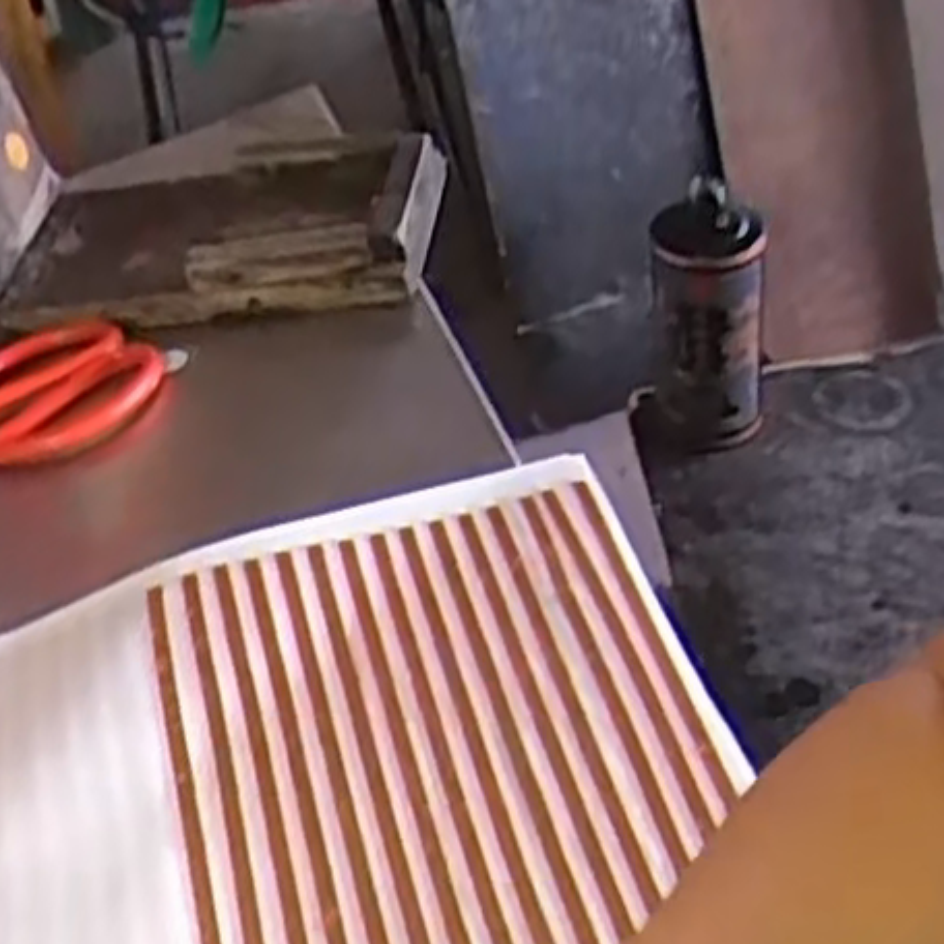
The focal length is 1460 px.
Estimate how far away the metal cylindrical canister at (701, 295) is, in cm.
105.5
